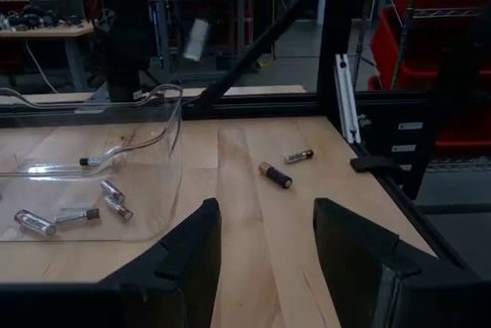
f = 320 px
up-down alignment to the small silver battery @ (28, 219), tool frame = 12 cm down
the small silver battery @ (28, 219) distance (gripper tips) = 32 cm
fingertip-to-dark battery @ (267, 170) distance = 29 cm
